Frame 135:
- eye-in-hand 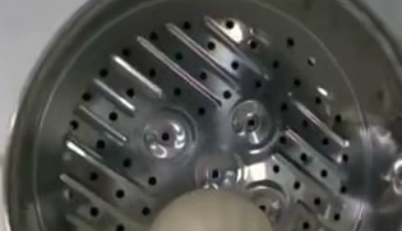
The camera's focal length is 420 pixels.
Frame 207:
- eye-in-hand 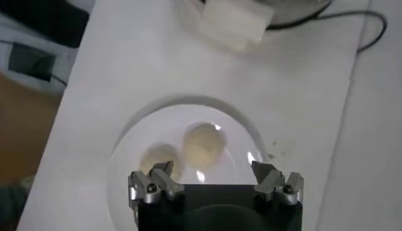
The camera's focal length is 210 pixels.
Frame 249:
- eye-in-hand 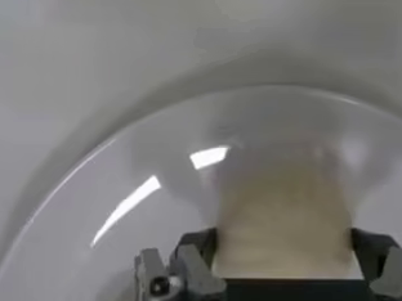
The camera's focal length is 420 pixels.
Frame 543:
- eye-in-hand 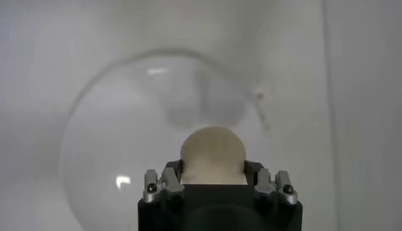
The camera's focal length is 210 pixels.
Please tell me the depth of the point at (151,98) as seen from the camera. 33.0 centimetres
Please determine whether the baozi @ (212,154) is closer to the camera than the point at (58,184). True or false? true
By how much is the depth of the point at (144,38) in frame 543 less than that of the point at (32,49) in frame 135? 10.9 centimetres
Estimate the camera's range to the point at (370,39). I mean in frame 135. 29.8 centimetres
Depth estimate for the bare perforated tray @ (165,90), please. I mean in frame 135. 32.6 centimetres
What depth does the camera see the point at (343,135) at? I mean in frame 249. 24.1 centimetres
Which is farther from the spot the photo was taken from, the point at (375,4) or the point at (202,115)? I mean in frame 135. the point at (375,4)
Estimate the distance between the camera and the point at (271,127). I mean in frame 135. 34.8 centimetres
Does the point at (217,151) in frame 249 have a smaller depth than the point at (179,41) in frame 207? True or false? true
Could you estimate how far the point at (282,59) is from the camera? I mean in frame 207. 44.3 centimetres
